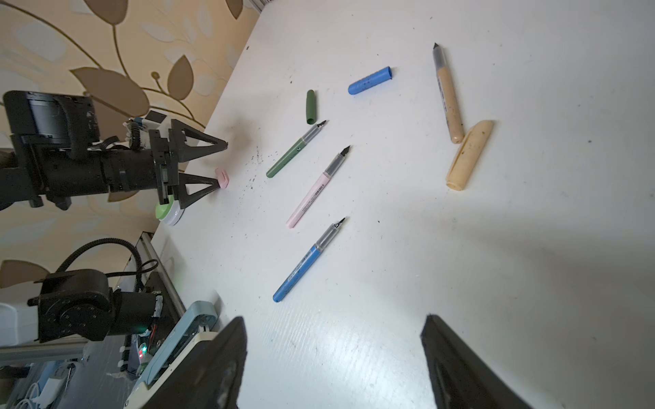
Viewing this photo on a small screen that starts at the top and scrolls down, which of the slim blue pen seen at [317, 249] or the green pen seen at [315, 130] comes into view last?
Options: the green pen | the slim blue pen
=> the slim blue pen
To bring the blue cap seen at [383, 74] within the gripper's grasp, should the gripper travel toward the camera image's left side?
Options: no | yes
=> no
